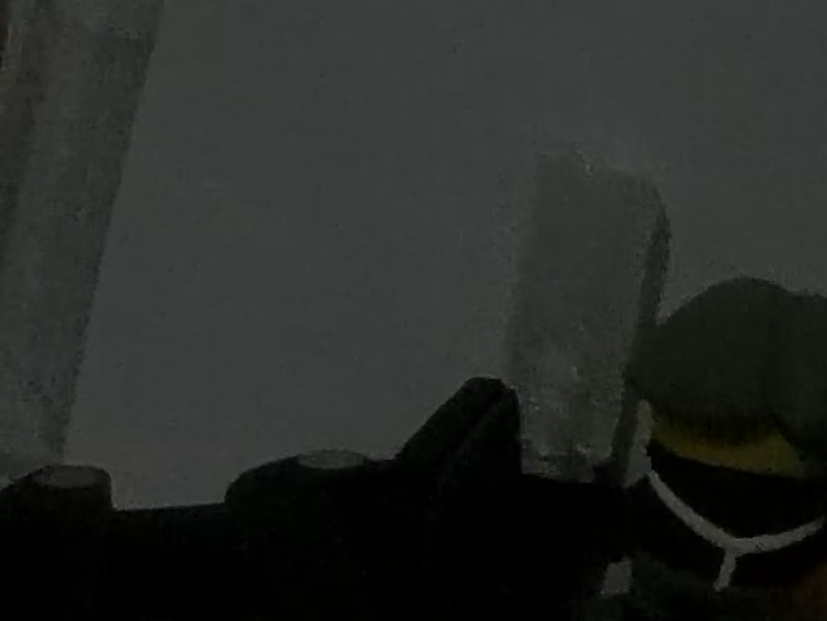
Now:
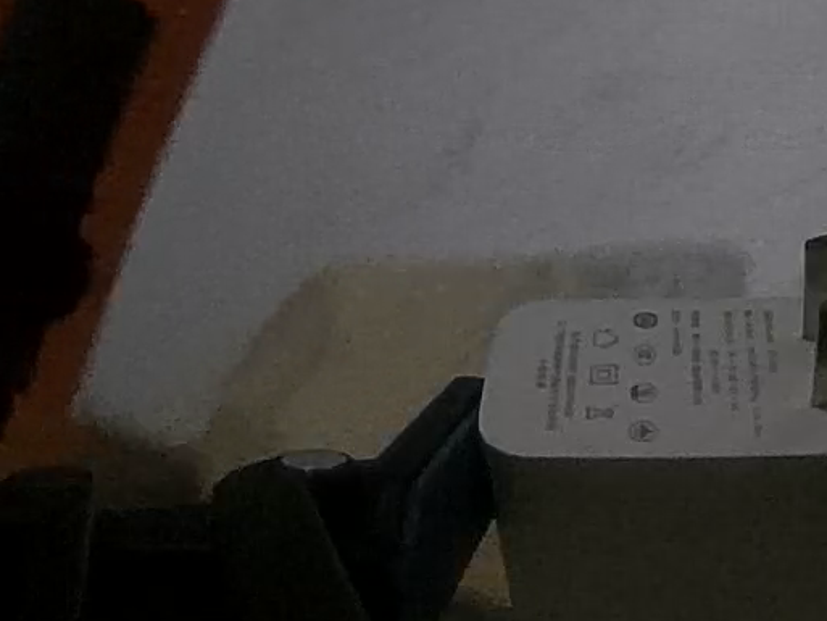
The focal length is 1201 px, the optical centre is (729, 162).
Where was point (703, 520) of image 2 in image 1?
moved
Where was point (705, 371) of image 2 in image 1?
moved
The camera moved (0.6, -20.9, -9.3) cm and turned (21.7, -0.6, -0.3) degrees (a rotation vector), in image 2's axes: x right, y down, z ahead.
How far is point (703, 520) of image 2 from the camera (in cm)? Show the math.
Match in image 1: it moved, so can't triangulate
Estimated depth: about 11.4 cm
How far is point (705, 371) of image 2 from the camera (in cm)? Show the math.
Match in image 1: it moved, so can't triangulate
Estimated depth: about 11.8 cm
